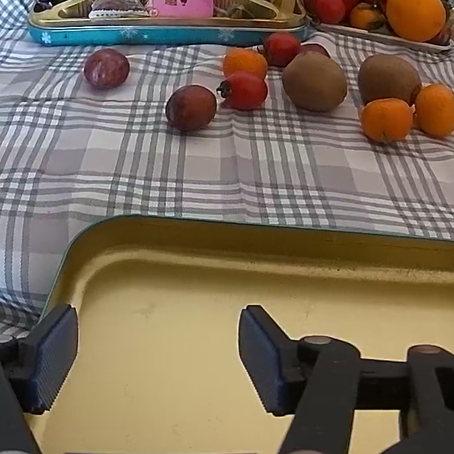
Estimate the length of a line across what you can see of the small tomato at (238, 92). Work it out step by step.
True size ≈ 4.3 cm
Opposite edges: (218, 92), (268, 92)
Size in the image = 268 − 218 = 50 px
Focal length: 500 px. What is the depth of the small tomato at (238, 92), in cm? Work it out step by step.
Distance = focal length × true size ÷ size in the image = 500 × 4.3 ÷ 50 = 43.0 cm
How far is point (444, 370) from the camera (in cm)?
8.3
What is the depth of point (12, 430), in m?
0.07
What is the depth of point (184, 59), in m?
0.48
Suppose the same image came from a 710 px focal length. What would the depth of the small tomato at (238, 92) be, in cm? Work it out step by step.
Distance = focal length × true size ÷ size in the image = 710 × 4.3 ÷ 50 = 61.1 cm
